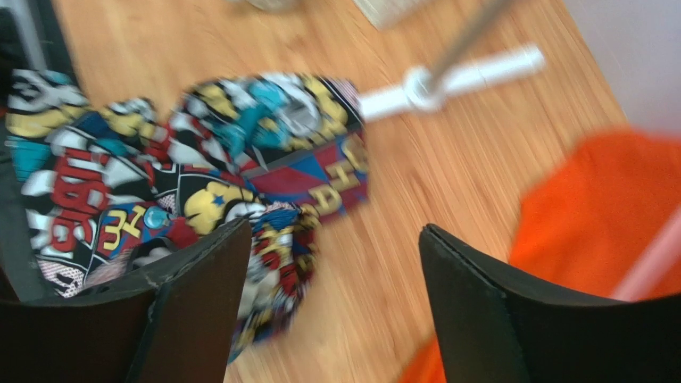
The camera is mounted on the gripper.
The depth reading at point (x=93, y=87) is 437 millimetres.
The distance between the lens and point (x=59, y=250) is 377 millimetres.
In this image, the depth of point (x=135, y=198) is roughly 382 millimetres.
